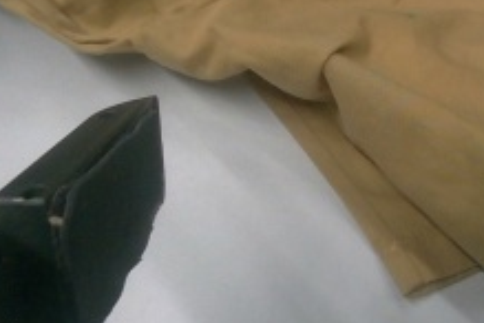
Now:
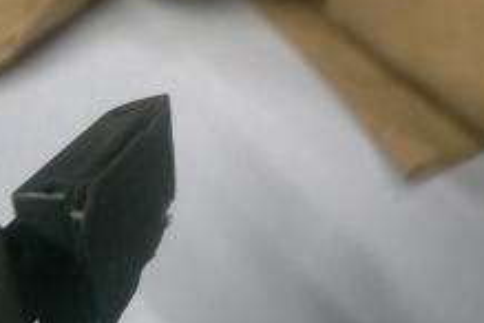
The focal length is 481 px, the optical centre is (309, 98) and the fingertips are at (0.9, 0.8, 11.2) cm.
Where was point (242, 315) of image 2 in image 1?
out of view
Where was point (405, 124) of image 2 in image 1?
[407, 243]
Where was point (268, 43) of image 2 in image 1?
[282, 144]
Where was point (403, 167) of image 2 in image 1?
[404, 283]
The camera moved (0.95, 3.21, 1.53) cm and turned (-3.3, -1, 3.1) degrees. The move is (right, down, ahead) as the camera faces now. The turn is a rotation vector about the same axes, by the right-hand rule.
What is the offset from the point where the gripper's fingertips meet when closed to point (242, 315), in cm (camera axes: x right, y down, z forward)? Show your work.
Same point in image 1: out of view, so can't triangulate
Depth ≈ 13.8 cm
Right of the camera = (x − centre x) × depth ÷ focal length = (242 − 309) × 13.8 ÷ 481 = -1.9 cm
Down from the camera = (y − centre y) × depth ÷ focal length = (315 − 98) × 13.8 ÷ 481 = 6.2 cm
Offset = (right, down, depth) − fingertips = (-1.9, 6.2, 13.8) − (0.9, 0.8, 11.2) = (-2.8, 5.4, 2.6) cm
Is that point where the fingertips would close? no
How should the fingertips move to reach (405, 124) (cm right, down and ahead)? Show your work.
Same point in image 1: (407, 243)
Lens distortion: small
Corrected for the turn = (407, 243) rotated by (3.3, 1, -3.1) degrees = (421, 208)
Shift in y = 208 − 124 = 84 px
Pixels from centre = 208 − 98 = 110 px
Depth = (focal length × move down − pixels from centre × move ahead) ÷ shift = (481 × 3.21 − 110 × 1.53) ÷ 84 = (1544.01 − 168.3) ÷ 84 = 1375.71 ÷ 84 = 16.4 cm
Right of the camera = (x − centre x) × depth ÷ focal length = (405 − 309) × 16.4 ÷ 481 = 3.3 cm
Down from the camera = (y − centre y) × depth ÷ focal length = (124 − 98) × 16.4 ÷ 481 = 0.9 cm
Offset = (right, down, depth) − fingertips = (3.3, 0.9, 16.4) − (0.9, 0.8, 11.2) = (2.4, 0.1, 5.2) cm
Is that point where the fingertips would close? no
